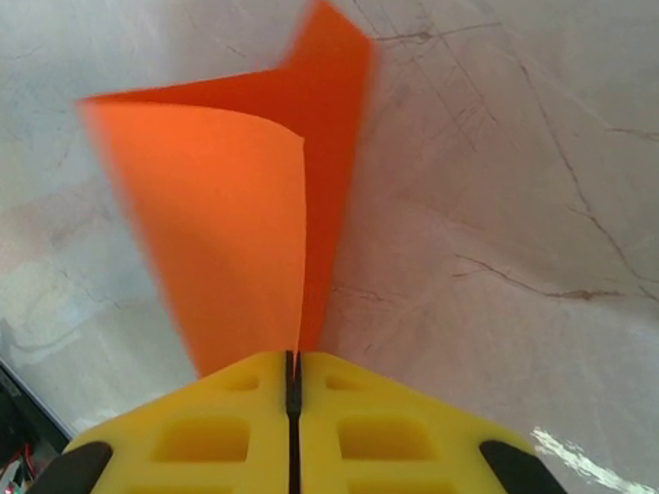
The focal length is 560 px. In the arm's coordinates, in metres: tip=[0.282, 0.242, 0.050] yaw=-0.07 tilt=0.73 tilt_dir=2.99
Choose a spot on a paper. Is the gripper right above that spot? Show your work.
Paper: pixel (230, 170)
Going straight down, the gripper lands at: (420, 275)
Offset right in the picture: about -0.058 m
Offset up in the picture: about 0.010 m
Picture right, in the arm's axes = (cos(yaw), sin(yaw)) = (cos(-0.07), sin(-0.07)) = (0.998, -0.070)
Picture up, in the arm's axes = (-sin(yaw), cos(yaw)) = (0.070, 0.998)
Move = offset right * picture right + offset up * picture up = -0.058 * (0.998, -0.070) + 0.010 * (0.070, 0.998) = (-0.057, 0.014) m
Goal = tip + move = (0.282, 0.242) + (-0.057, 0.014) = (0.225, 0.256) m
Length of the move = sqrt((-0.057)^2 + 0.014^2) = 0.059 m
Lined up (within 0.02 m)? 0.059 >= 0.02, so no
